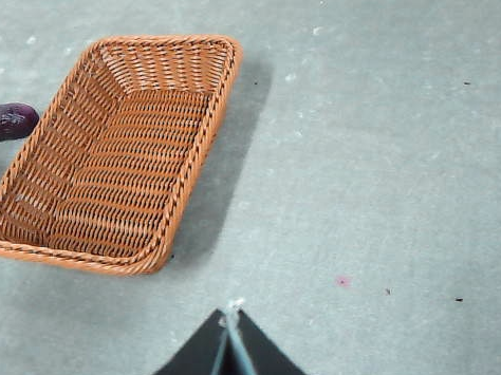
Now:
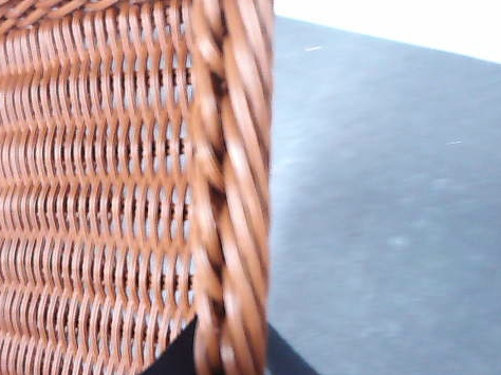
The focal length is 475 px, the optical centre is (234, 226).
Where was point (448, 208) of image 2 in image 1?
[314, 45]
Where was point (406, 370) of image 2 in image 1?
[303, 156]
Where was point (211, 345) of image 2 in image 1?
moved
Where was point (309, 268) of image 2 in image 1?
hidden
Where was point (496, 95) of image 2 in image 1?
out of view
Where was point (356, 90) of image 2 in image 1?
out of view
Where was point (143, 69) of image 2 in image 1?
out of view
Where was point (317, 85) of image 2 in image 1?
out of view
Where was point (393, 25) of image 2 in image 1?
out of view
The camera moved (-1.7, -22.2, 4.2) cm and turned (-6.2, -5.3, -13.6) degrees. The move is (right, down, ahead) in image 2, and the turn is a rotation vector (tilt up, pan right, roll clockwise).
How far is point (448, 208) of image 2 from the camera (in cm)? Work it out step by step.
In image 1: (314, 45)
Lens distortion: small
Corrected for the turn = (314, 45) rotated by (6.2, 5.3, 13.6) degrees = (415, 10)
Parallax in y = 10 - 208 = -198 px
Pixels from centre = 10 - 226 = -216 px
Depth = (focal length * move down - pixels from centre * move ahead) / parallax = (475 * (-22.2) - (-216) * 4.2) / (-198) = (-10545 - (-907.2)) / (-198) = -9637.8 / (-198) = 48.7 cm
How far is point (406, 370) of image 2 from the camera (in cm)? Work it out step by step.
In image 1: (303, 156)
Lens distortion: small
Corrected for the turn = (303, 156) rotated by (6.2, 5.3, 13.6) degrees = (372, 125)
Parallax in y = 125 - 370 = -245 px
Pixels from centre = 125 - 226 = -101 px
Depth = (focal length * move down - pixels from centre * move ahead) / parallax = (475 * (-22.2) - (-101) * 4.2) / (-245) = (-10545 - (-424.2)) / (-245) = -10120.8 / (-245) = 41.3 cm
